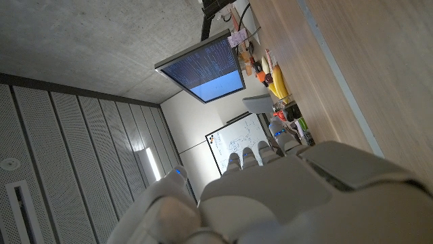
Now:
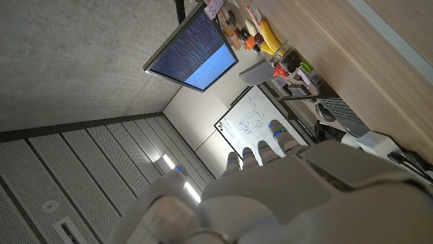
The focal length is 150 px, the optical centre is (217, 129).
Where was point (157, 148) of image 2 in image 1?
[143, 139]
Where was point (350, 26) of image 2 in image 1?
[346, 119]
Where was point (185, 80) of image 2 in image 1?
[191, 88]
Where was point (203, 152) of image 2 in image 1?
[187, 157]
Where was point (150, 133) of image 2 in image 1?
[141, 121]
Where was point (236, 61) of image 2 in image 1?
[243, 87]
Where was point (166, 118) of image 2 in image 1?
[161, 112]
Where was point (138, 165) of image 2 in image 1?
[118, 149]
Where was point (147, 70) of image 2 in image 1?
[158, 70]
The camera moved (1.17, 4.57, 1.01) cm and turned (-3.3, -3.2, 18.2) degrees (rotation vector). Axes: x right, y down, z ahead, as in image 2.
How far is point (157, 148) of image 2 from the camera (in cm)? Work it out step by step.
Match in image 1: (143, 139)
Lens distortion: small
With the camera's turn undone = (143, 139) rotated by (3.3, 3.2, -18.2) degrees = (159, 151)
Disparity in y = 151 − 148 = 3 px, too small to triangulate
Depth by eye ≈ 206.3 cm
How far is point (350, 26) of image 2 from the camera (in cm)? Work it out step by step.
Match in image 1: (346, 119)
Lens distortion: small, but non-square pixels can throw off triangulation
Depth by eye ≈ 23.2 cm
